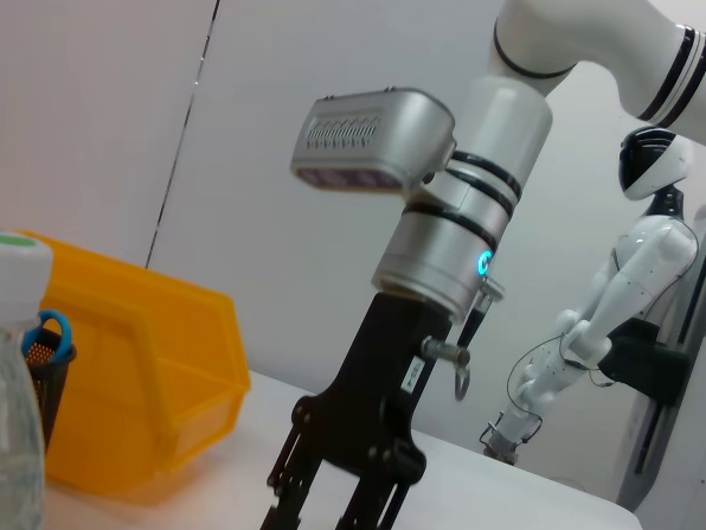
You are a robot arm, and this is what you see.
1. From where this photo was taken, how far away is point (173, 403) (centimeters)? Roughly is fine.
54
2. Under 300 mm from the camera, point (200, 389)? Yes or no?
No.
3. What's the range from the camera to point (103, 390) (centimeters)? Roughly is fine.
43
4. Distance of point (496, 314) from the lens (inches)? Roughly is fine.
94
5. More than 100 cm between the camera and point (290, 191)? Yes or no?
No.
